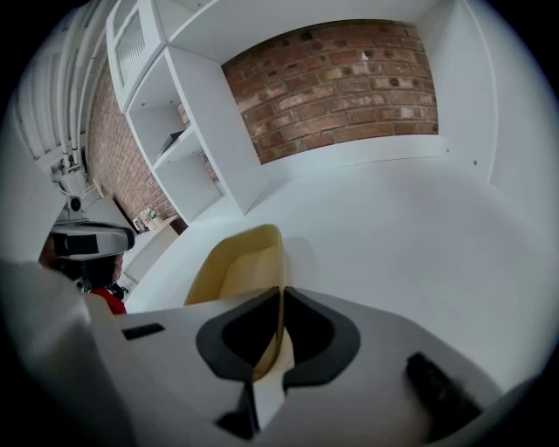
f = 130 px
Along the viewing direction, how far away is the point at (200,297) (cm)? 14.1 centimetres
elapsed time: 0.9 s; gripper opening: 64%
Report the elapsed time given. 0.9 s
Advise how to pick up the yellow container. Grip it gently by its rim.
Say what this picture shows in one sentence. A wide-angle view from a gripper shows its dark fingers in front of a yellow, open-topped container on a white surface, with white shelving and a brick wall behind.
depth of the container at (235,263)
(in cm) 19.4 centimetres
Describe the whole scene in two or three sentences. A fisheye camera looks past a pair of black gripper fingers at a white work surface holding a yellow, tray-like container. White shelves stand at the back, with red-brown brick visible behind them. On the left, the room opens up to show white pipes or ducts near the ceiling and another brick wall.
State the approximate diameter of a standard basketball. A standard basketball is about 24 centimetres across.
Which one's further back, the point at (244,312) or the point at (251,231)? the point at (251,231)
